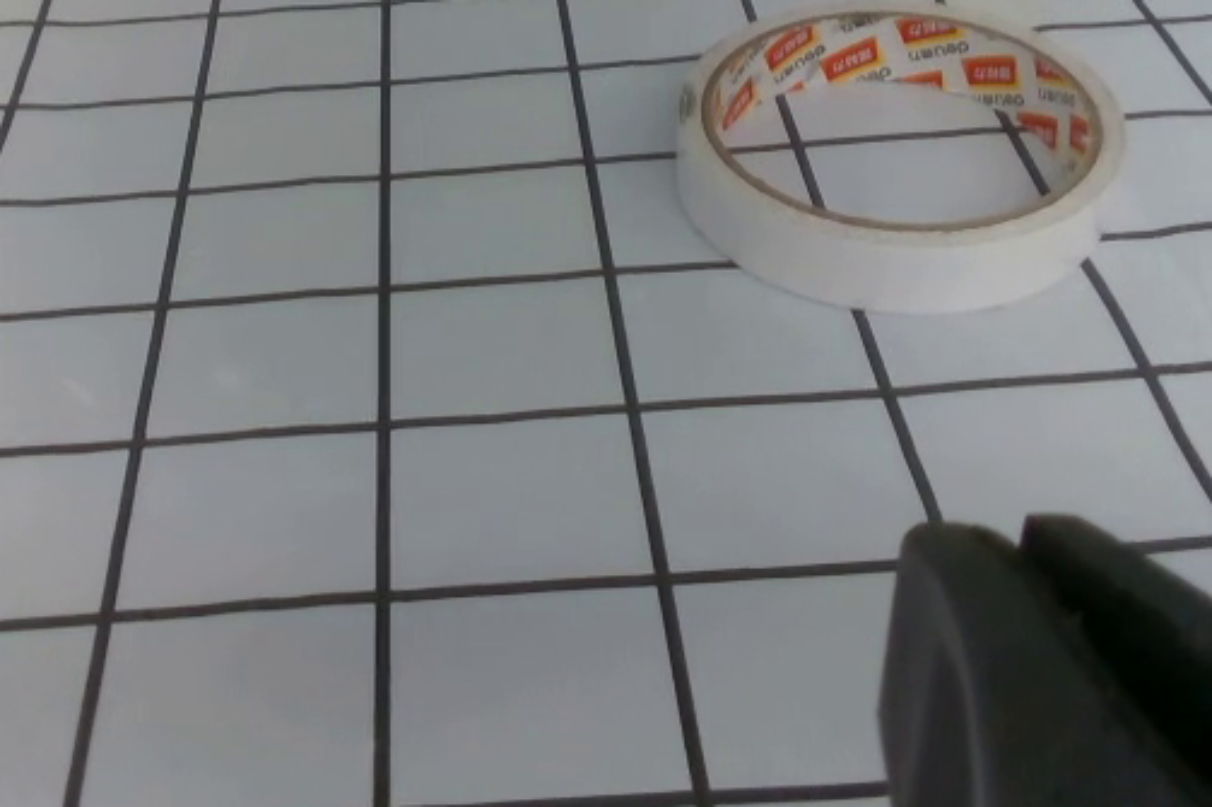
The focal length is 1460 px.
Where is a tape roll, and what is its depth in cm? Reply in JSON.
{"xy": [899, 157], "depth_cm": 36.0}
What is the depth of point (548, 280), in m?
0.334
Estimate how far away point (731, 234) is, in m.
0.330
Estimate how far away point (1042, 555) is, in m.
0.105
